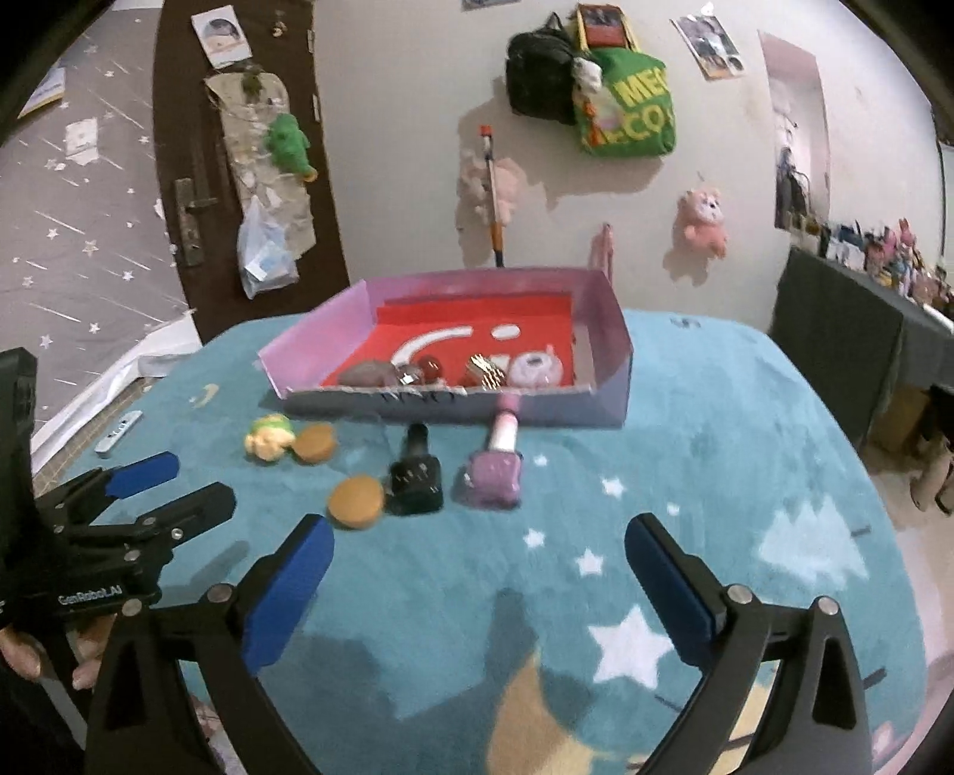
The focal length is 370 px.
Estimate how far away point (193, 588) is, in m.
0.172
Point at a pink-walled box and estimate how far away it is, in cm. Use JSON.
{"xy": [299, 362], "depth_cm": 34.7}
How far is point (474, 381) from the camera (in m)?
0.336
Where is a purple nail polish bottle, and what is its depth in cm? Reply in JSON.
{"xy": [492, 477], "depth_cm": 21.5}
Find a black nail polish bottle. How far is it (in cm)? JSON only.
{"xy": [415, 488], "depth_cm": 21.2}
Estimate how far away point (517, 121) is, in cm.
95.3
